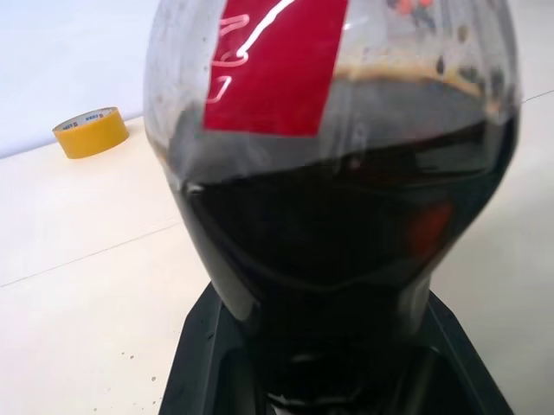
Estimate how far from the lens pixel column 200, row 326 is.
6.8 cm

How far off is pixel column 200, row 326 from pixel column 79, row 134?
44.1 cm

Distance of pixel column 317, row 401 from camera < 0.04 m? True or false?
false

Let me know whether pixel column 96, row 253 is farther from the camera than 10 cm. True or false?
true

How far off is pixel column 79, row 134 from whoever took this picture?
42.2 cm

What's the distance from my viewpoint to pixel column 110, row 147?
44.5 cm

